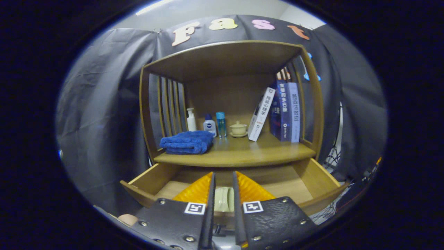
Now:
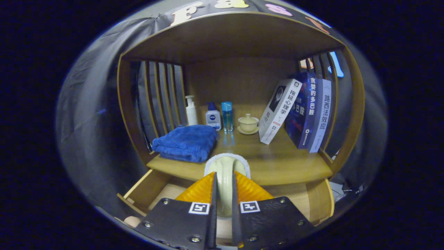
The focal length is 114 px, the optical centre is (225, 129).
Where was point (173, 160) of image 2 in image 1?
[178, 154]
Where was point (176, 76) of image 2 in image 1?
[179, 92]
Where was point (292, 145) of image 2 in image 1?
[276, 139]
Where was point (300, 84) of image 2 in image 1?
[273, 90]
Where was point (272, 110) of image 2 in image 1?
[256, 114]
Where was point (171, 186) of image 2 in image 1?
[173, 183]
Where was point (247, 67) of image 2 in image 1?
[235, 84]
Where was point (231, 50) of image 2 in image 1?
[222, 71]
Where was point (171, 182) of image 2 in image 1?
[173, 179]
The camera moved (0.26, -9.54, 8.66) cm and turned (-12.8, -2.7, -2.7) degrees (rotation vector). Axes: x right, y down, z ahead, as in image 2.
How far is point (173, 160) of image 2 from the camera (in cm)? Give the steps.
In image 1: (178, 154)
Lens distortion: too large to triangulate
Estimated depth ≈ 30.1 cm
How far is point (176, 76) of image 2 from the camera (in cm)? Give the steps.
In image 1: (179, 92)
Lens distortion: too large to triangulate
Estimated depth ≈ 43.2 cm
